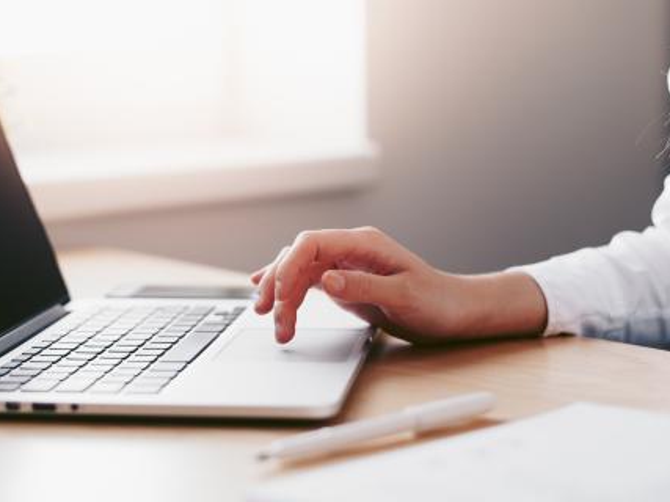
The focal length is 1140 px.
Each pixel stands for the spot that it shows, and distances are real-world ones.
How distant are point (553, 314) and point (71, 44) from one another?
3.53 feet

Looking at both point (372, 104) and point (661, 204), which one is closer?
point (661, 204)

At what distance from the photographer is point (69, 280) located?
121 cm

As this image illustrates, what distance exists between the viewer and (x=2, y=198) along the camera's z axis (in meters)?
0.93

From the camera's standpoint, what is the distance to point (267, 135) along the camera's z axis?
1.84 metres

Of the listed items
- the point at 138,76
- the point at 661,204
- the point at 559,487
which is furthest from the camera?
the point at 138,76

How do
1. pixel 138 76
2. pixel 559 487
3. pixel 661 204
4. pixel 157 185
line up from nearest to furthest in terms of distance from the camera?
pixel 559 487 < pixel 661 204 < pixel 157 185 < pixel 138 76

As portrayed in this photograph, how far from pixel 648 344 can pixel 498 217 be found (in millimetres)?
826

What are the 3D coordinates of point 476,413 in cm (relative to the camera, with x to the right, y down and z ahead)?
(8, 9, 65)

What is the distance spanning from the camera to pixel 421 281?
84 centimetres

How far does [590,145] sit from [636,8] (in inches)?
9.6

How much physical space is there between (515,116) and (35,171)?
0.77m

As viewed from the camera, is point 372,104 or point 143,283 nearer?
point 143,283

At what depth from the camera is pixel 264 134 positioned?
1.85 meters

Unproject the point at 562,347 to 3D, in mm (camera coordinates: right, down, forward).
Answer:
(166, 71, 841)

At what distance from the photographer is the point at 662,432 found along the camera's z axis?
571 mm

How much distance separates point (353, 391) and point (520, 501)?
0.86ft

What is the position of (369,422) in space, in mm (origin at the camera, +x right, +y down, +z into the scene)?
(18, 91, 605)

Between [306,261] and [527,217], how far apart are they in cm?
108

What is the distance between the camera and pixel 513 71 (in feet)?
5.90

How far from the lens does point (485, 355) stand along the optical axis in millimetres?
818

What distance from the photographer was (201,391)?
2.23ft

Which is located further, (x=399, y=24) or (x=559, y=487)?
(x=399, y=24)
